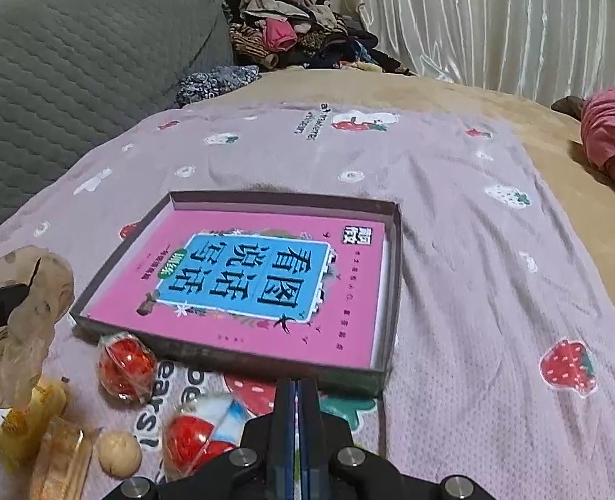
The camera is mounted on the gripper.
Q1. I'd like the distance from the camera to the small beige ball at pixel (120, 451).
A1. About 18.0 centimetres

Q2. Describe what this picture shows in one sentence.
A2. A robot gripper faces a bed with a strawberry-print blanket, on which a pink book with Chinese writing lies in a shallow box near several small wrapped items and a small round brown object.

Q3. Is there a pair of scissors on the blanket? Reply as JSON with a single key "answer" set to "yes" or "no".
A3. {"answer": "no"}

Q4. Please report the distance between the lens and the blue title panel at pixel (245, 282).
A4. About 34.0 centimetres

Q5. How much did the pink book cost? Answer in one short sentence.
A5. I can't tell its price from the photo.

